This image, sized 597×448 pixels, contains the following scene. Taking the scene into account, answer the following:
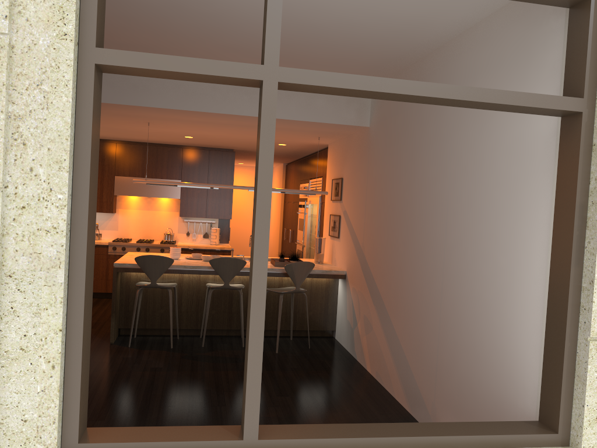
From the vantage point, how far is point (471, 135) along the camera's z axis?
3.56 metres

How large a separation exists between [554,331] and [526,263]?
466mm

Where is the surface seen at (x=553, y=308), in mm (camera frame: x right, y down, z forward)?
(1265, 421, 2563)

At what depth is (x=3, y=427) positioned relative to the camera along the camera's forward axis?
2014 millimetres

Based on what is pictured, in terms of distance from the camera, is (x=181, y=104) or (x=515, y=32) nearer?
(x=515, y=32)

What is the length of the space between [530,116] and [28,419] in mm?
2888

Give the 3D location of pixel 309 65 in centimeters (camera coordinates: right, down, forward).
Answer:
(10, -149, 488)

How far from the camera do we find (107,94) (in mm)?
5195

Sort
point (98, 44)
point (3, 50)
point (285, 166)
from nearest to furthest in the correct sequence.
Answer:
point (3, 50), point (98, 44), point (285, 166)

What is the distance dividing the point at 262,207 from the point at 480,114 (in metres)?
1.98

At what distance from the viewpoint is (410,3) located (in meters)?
3.29

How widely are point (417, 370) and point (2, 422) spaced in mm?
3084

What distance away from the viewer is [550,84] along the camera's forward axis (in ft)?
9.12

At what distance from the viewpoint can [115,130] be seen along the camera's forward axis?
291 inches

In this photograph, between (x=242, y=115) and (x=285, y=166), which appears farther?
(x=285, y=166)

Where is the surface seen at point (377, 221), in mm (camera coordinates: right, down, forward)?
(813, -27, 5321)

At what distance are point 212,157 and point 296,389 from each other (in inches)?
203

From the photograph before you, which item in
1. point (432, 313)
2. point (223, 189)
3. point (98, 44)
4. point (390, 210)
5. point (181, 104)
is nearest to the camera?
point (98, 44)

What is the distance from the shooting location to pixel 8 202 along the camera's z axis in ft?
6.51

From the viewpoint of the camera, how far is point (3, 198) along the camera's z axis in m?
1.97

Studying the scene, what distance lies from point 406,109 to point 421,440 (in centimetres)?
313

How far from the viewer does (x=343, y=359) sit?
576 cm

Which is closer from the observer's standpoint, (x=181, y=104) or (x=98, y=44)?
(x=98, y=44)
